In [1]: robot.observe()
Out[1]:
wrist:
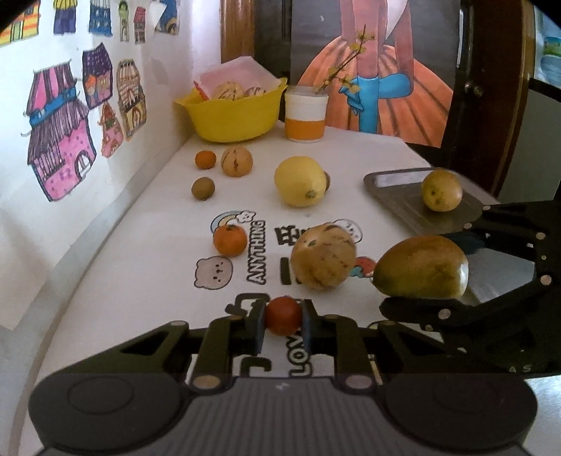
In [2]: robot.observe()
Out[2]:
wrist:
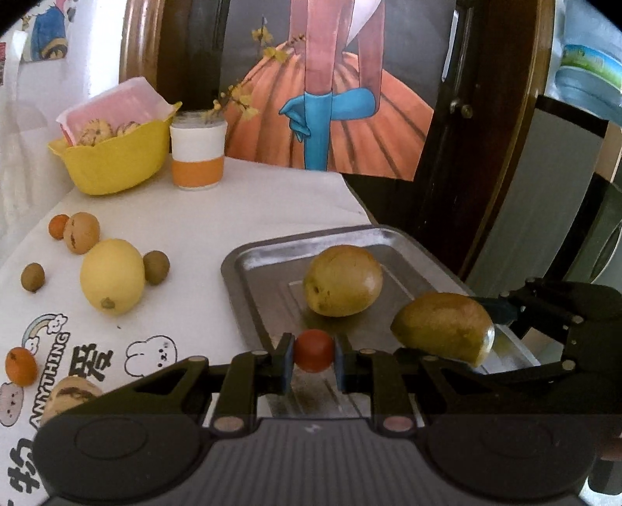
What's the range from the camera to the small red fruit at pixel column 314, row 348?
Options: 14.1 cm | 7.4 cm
14.1 cm
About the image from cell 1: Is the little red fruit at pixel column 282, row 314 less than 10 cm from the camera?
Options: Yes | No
No
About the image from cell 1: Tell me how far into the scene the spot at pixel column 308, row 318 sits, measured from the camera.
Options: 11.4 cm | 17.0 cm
11.4 cm
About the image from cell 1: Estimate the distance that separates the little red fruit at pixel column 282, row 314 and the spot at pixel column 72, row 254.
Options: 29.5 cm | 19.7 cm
19.7 cm
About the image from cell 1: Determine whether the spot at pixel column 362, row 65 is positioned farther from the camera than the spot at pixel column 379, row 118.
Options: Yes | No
No
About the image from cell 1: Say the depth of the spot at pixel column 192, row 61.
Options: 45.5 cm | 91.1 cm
45.5 cm
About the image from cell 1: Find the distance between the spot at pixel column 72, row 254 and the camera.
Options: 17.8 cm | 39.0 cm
17.8 cm
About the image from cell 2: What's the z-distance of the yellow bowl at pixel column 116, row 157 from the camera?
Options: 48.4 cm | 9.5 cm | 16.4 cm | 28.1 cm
28.1 cm
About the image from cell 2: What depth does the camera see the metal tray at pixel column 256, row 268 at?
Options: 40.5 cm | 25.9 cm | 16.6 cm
25.9 cm
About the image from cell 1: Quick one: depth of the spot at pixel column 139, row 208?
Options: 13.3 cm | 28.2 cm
28.2 cm
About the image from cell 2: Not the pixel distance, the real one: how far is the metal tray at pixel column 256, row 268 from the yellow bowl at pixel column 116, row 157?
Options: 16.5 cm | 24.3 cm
24.3 cm
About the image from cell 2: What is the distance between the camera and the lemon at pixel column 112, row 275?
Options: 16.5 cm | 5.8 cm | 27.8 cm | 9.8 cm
16.5 cm
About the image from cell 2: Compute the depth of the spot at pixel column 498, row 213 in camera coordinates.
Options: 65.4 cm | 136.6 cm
65.4 cm
